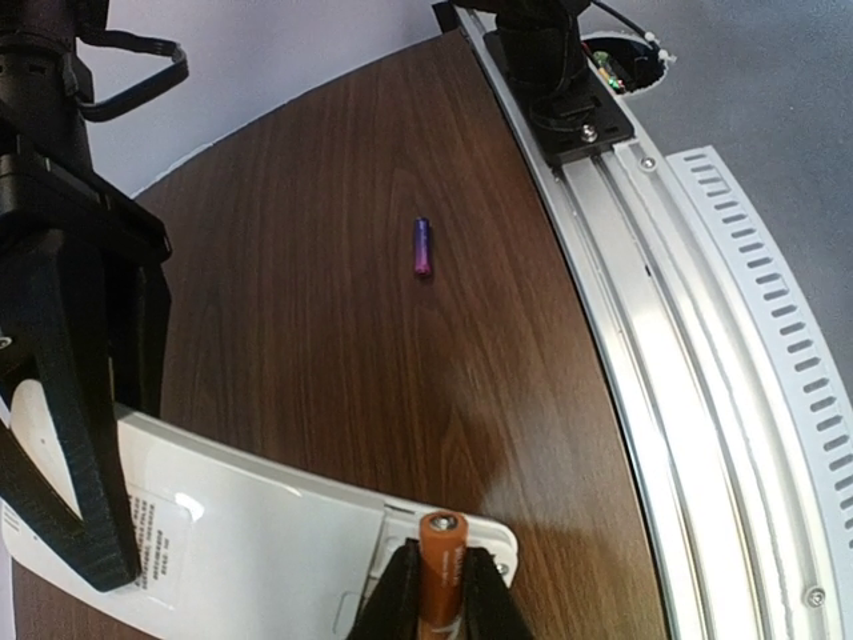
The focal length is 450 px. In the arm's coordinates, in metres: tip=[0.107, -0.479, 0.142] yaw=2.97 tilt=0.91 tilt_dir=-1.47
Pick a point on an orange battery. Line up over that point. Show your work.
Orange battery: pixel (443, 530)
Where the gripper would land: (442, 566)
Error right in the picture: about 0.005 m
Error up in the picture: about 0.009 m
Picture right, in the arm's axes = (cos(yaw), sin(yaw)) = (cos(2.97), sin(2.97)) = (-0.985, 0.171)
Picture up, in the arm's axes = (-sin(yaw), cos(yaw)) = (-0.171, -0.985)
Move = error right * picture right + error up * picture up = 0.005 * (-0.985, 0.171) + 0.009 * (-0.171, -0.985) = (-0.006, -0.008) m
Goal = tip + move = (0.107, -0.479) + (-0.006, -0.008) = (0.101, -0.487) m
Length of the move = sqrt((-0.006)^2 + (-0.008)^2) = 0.010 m
Lined up to begin with (within 0.02 m)? 0.010 < 0.02, so yes
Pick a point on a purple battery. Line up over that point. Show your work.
Purple battery: pixel (421, 226)
Where the gripper would land: (442, 566)
Error right in the picture: about -0.057 m
Error up in the picture: about 0.200 m
Picture right, in the arm's axes = (cos(yaw), sin(yaw)) = (cos(2.97), sin(2.97)) = (-0.985, 0.171)
Picture up, in the arm's axes = (-sin(yaw), cos(yaw)) = (-0.171, -0.985)
Move = error right * picture right + error up * picture up = -0.057 * (-0.985, 0.171) + 0.200 * (-0.171, -0.985) = (0.022, -0.207) m
Goal = tip + move = (0.107, -0.479) + (0.022, -0.207) = (0.129, -0.686) m
Length of the move = sqrt(0.022^2 + (-0.207)^2) = 0.208 m
Lined up to begin with (within 0.02 m)? 0.208 >= 0.02, so no
